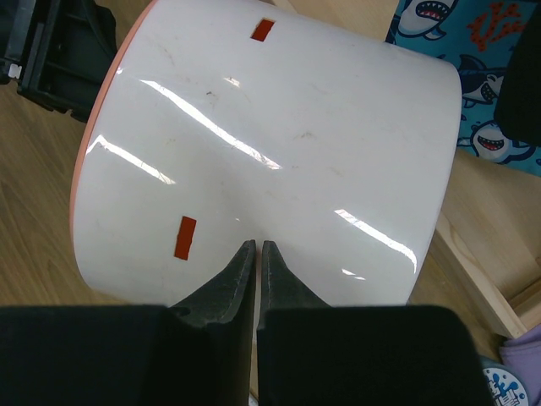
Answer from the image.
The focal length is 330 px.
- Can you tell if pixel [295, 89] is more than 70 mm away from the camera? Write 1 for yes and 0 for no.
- 1
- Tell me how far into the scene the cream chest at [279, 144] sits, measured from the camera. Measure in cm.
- The depth of the cream chest at [279, 144] is 15.0 cm.
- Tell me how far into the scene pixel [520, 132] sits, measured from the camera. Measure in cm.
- The distance from the camera to pixel [520, 132] is 17.4 cm.
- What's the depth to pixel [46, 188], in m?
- In camera coordinates, pixel [46, 188] has a depth of 0.412 m.
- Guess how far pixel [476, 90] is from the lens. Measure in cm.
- Pixel [476, 90] sits 29.5 cm from the camera.
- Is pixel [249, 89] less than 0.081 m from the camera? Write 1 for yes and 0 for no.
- 0
